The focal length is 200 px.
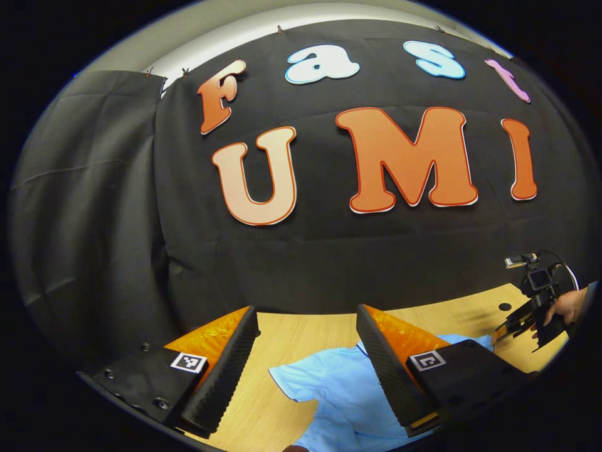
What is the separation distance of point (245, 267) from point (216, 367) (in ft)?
2.103

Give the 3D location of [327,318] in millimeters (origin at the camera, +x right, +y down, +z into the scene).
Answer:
(89, 357, 611)

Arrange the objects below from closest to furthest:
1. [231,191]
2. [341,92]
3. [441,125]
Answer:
1. [441,125]
2. [341,92]
3. [231,191]

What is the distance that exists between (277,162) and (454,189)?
514 millimetres

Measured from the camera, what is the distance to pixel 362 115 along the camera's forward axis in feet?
1.505

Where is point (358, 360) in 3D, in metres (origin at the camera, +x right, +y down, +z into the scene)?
(0.139, 0.376, 0.374)

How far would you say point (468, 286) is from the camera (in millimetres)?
466

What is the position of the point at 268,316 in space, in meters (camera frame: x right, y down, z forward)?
(-0.124, 0.382, 0.670)

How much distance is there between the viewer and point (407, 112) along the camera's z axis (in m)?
0.415

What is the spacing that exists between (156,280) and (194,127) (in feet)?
2.528

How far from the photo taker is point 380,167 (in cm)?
47.6

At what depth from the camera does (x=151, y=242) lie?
685mm

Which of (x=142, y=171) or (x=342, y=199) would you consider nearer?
(x=342, y=199)

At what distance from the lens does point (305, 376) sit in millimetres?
345

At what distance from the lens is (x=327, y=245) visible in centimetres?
58.2

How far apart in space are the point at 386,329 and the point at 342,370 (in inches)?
15.69

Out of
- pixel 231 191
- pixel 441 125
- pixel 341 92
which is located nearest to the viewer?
pixel 441 125

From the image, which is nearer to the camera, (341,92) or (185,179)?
(341,92)

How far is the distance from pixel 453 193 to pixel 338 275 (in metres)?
0.437

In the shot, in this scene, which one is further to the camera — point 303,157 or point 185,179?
point 185,179

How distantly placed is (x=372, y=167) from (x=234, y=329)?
0.507m

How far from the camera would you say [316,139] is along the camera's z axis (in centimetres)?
52.2

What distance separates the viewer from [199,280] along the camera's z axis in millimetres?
737
